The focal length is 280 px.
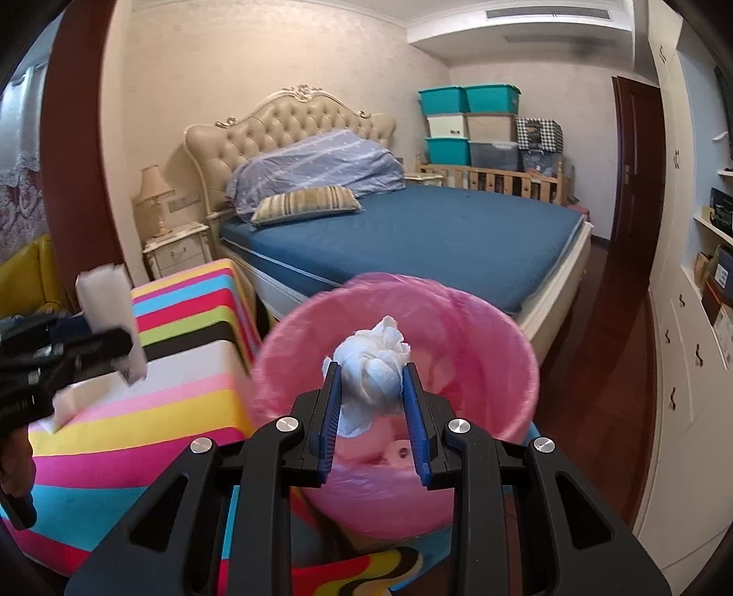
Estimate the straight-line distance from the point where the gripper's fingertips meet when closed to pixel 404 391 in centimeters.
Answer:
2.3

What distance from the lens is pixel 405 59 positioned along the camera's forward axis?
2.49 meters

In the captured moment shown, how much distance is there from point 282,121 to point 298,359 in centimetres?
226.2

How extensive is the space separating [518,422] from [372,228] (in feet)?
3.30

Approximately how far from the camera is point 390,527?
141 millimetres

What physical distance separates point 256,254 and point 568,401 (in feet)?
5.19

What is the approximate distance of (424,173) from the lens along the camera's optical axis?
3.08 meters

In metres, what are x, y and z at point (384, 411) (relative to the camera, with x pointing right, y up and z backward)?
(0.007, -0.048, -0.117)

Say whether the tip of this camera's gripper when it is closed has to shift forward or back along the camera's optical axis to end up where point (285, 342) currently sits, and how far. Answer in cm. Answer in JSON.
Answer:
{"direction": "forward", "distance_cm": 11.1}

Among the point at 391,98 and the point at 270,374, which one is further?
the point at 391,98

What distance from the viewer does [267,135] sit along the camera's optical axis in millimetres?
1810

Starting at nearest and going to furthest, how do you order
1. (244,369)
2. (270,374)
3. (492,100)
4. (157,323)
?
(270,374) < (244,369) < (157,323) < (492,100)

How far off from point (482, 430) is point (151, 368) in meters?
0.33

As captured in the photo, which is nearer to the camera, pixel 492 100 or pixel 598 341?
pixel 598 341

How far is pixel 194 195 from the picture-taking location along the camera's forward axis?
1.69 meters

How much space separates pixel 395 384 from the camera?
11.6cm

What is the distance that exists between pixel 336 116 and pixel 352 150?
27.34 inches

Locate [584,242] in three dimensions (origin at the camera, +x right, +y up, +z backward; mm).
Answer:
(1147, 318, -1164)

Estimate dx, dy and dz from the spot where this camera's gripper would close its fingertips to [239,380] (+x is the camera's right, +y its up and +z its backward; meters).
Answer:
(-0.123, -0.038, -0.110)

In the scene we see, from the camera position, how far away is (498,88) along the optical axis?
2.03 metres

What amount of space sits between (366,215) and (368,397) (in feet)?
4.16

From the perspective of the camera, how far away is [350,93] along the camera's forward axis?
7.322 ft

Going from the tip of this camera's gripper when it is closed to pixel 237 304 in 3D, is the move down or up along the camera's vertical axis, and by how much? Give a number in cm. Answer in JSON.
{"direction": "up", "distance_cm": 3.2}

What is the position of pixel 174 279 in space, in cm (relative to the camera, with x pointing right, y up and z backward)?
(-39.5, 4.5, -47.4)

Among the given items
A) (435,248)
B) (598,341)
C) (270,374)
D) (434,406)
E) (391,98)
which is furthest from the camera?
(391,98)

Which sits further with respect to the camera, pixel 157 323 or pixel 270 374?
pixel 157 323

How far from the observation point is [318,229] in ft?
3.76
